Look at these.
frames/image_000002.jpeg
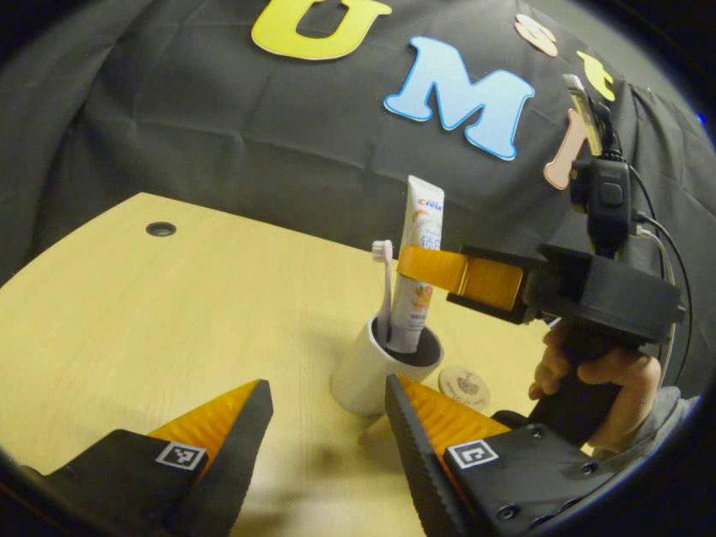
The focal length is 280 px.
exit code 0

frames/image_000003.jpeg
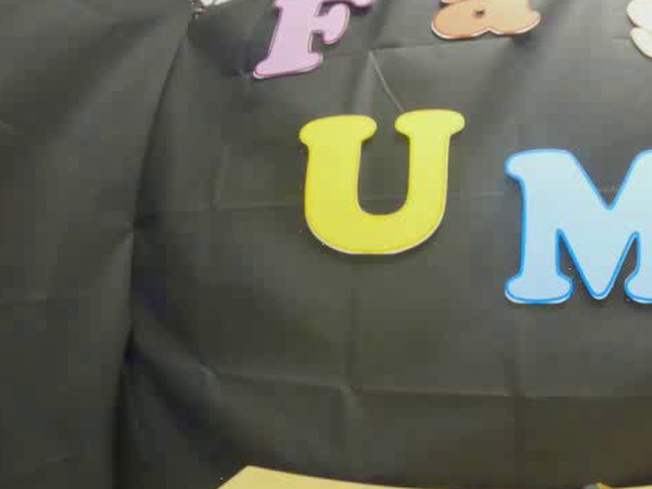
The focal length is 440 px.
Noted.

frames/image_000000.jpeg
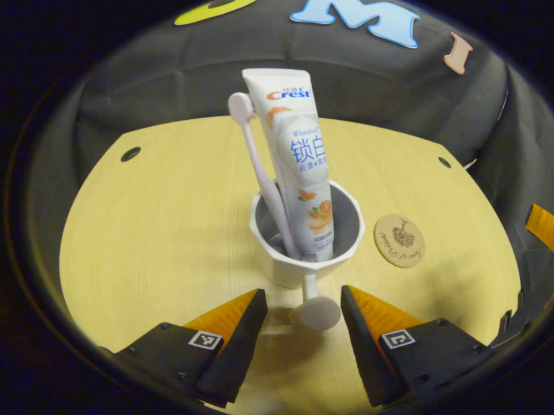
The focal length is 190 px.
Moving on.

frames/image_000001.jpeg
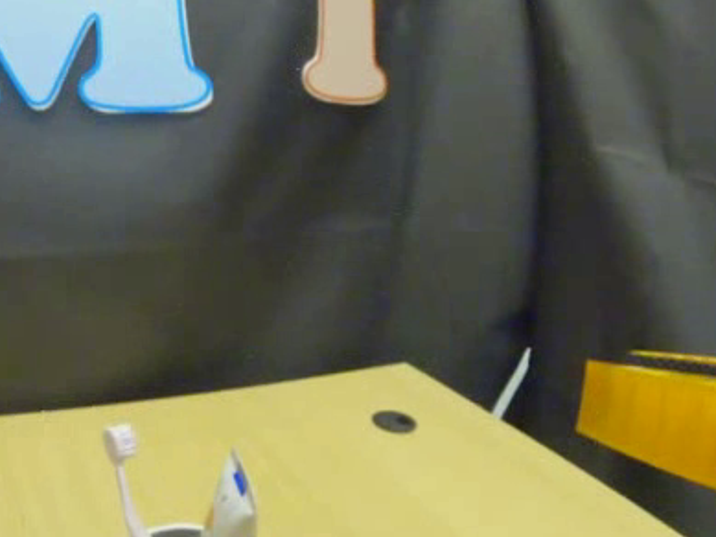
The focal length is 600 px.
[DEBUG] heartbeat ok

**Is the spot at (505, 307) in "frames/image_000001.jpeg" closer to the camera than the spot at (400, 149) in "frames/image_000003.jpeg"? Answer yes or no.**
no

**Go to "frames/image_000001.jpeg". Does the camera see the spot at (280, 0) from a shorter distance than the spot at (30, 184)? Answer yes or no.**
no

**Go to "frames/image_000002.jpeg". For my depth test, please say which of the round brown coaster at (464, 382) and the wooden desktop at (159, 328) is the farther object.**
the round brown coaster

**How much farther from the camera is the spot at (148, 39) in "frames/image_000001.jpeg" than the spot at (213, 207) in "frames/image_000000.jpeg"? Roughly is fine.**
39 cm

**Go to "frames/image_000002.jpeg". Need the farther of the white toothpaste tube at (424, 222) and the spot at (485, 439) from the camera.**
the white toothpaste tube at (424, 222)

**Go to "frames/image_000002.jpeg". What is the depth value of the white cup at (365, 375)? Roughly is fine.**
25 cm

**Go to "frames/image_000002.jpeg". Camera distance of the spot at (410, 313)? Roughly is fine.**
24 cm

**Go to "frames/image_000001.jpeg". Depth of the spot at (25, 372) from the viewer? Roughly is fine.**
63 cm

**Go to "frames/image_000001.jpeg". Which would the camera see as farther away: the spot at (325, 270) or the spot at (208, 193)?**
the spot at (325, 270)

